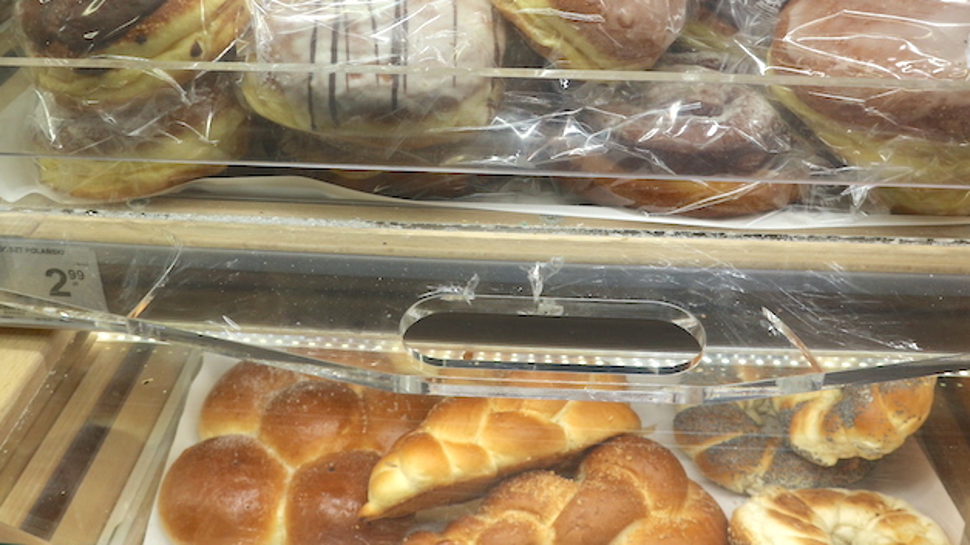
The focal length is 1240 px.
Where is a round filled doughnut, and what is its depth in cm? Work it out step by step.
Location: (377, 47)
Endpoints: (247, 56), (501, 40)
Apparent size = √((501 - 247)² + (56 - 40)²) = 255 px
Actual size ≈ 9.2 cm
Distance from the camera = focal length × actual size / apparent size = 1240 × 9.2 / 255 = 44.7 cm
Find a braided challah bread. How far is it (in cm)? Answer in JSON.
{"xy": [586, 528], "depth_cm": 50.2}
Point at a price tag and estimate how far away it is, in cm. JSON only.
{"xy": [34, 274], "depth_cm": 48.3}
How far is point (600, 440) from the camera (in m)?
0.526
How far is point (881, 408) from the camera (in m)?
0.516
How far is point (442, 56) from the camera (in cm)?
44.5
